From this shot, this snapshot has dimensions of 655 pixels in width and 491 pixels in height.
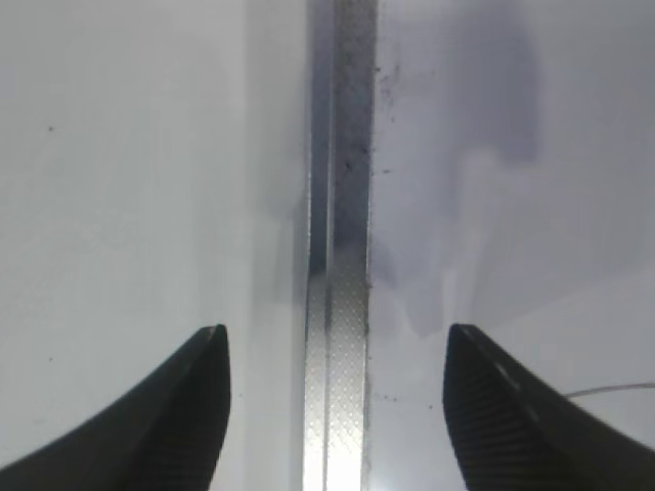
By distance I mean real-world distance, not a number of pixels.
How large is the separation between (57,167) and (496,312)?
0.422ft

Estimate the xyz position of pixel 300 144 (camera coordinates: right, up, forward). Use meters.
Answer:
(-0.007, 0.023, 0.138)

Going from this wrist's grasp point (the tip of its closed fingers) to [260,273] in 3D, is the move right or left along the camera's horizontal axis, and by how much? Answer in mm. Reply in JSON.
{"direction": "left", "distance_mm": 21}

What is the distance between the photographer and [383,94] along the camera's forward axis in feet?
0.448

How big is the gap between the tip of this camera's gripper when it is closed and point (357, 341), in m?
0.026

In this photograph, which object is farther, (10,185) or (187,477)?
(10,185)

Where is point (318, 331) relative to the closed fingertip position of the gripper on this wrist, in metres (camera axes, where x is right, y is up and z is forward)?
(-0.005, 0.002, 0.024)

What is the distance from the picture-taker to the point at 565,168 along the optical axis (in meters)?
0.141

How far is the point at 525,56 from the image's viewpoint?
0.449ft

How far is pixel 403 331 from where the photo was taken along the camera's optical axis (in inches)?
5.74

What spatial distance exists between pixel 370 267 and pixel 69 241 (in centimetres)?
8.4

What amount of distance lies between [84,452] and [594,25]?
15.1cm

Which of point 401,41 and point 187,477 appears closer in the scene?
point 187,477

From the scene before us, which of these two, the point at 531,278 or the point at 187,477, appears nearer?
the point at 187,477

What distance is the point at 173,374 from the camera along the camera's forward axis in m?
0.092

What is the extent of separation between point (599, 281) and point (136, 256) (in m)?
0.131

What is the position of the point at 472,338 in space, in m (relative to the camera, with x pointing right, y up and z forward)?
(0.031, -0.023, 0.107)

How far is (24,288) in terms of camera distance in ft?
0.463

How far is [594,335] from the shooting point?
14.8 cm

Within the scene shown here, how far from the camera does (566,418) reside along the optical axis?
3.08 inches

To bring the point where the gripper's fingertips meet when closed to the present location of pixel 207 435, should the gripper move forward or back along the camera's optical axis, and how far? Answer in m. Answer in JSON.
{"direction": "back", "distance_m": 0.019}

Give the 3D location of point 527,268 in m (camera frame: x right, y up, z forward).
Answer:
(0.057, -0.011, 0.145)

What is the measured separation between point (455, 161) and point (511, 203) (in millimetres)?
20

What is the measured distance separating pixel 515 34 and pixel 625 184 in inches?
2.06

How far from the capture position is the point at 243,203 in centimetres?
13.9
